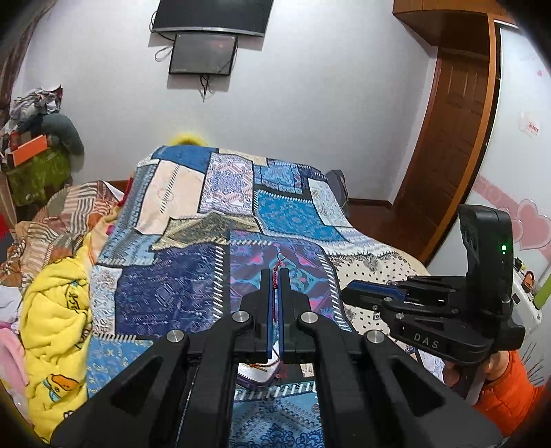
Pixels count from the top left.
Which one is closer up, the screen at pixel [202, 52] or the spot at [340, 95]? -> the screen at pixel [202, 52]
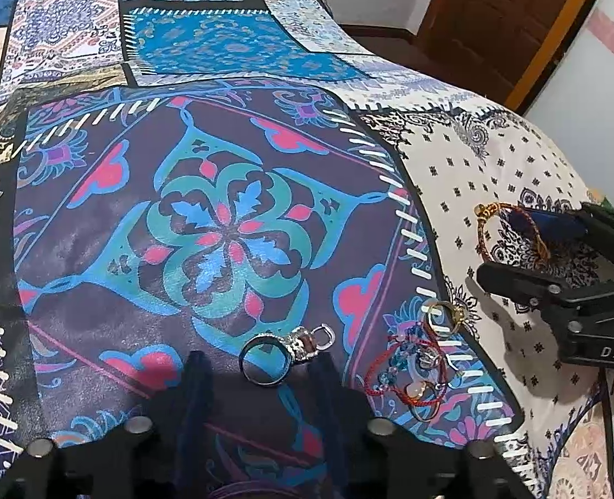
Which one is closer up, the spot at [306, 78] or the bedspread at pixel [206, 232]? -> the bedspread at pixel [206, 232]
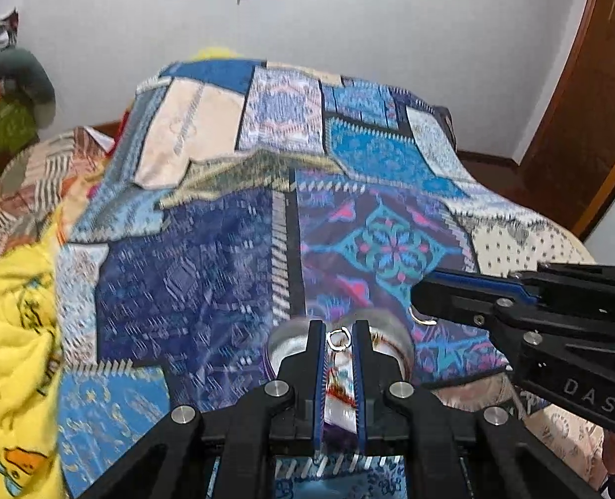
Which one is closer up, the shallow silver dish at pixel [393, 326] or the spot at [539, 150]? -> the shallow silver dish at pixel [393, 326]
